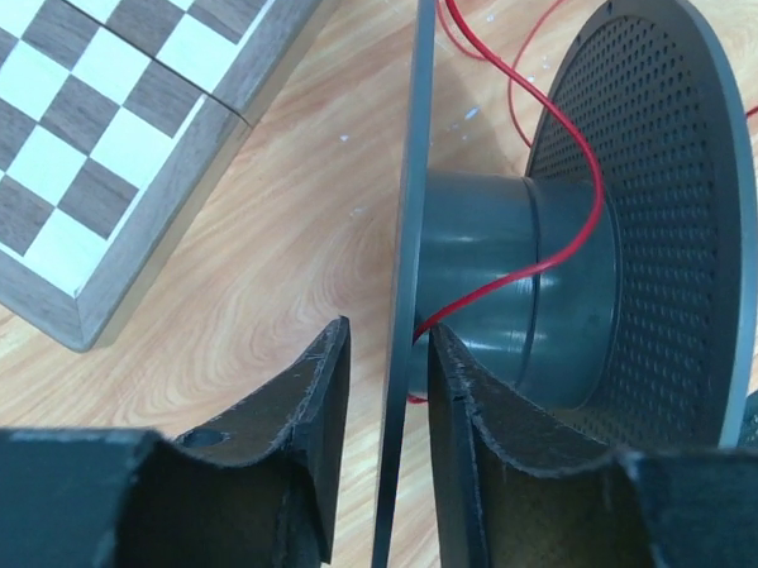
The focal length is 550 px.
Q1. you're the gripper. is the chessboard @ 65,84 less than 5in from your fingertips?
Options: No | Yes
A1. No

